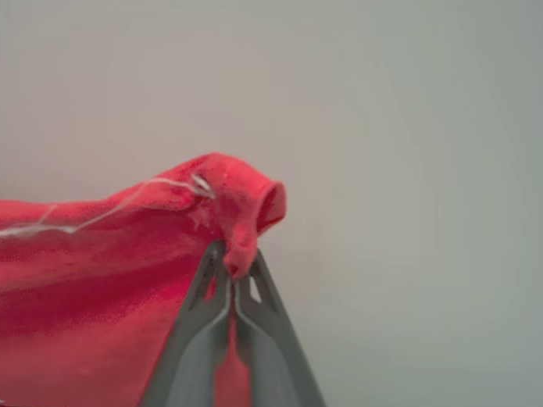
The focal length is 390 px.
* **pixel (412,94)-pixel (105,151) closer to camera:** pixel (412,94)
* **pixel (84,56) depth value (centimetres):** 24
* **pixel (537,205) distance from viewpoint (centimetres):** 25
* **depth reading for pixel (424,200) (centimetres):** 25
